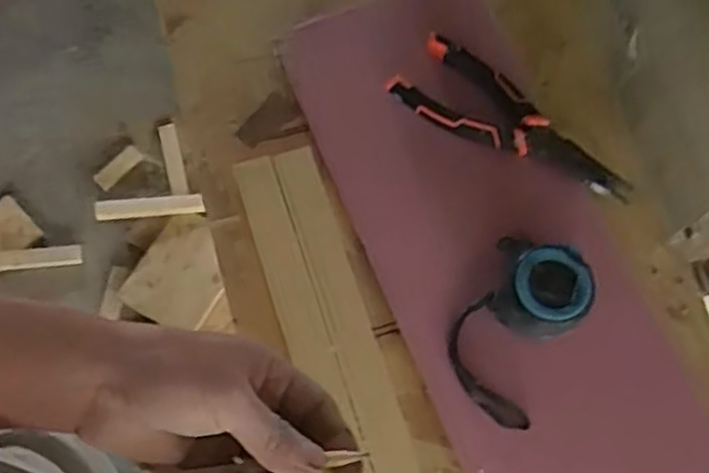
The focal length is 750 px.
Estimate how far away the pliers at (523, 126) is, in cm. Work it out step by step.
Edge pixels: (428, 52), (630, 187)
Actual span across the view ≈ 17.8 cm
Apparent span = √((630 - 428)² + (187 - 52)²) = 243 px
Distance from the camera = focal length × actual span / apparent span = 750 × 17.8 / 243 = 54.9 cm
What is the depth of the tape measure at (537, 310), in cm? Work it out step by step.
Edge pixels: (571, 246), (483, 412)
Actual span across the view ≈ 12.5 cm
Apparent span = √((571 - 483)² + (412 - 246)²) = 188 px
Distance from the camera = focal length × actual span / apparent span = 750 × 12.5 / 188 = 49.9 cm
